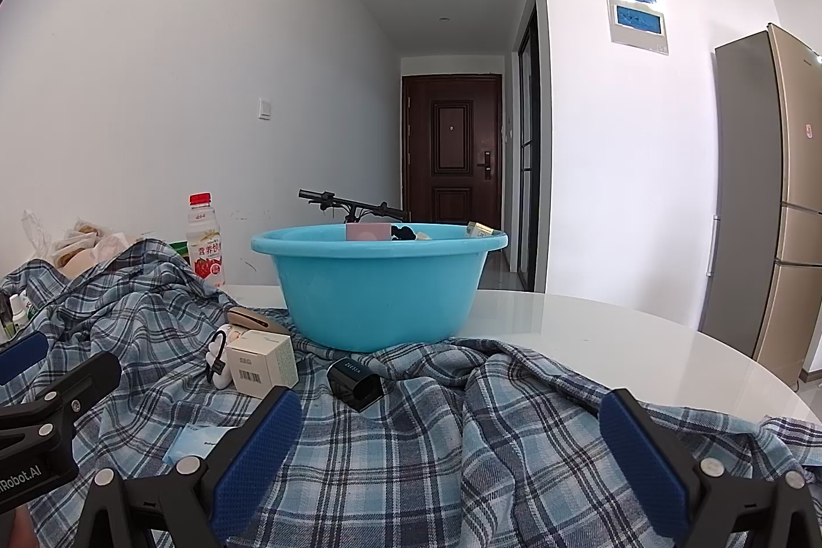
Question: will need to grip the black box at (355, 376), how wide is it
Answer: It's about 5cm across.

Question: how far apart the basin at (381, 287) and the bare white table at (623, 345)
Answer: I get 30cm.

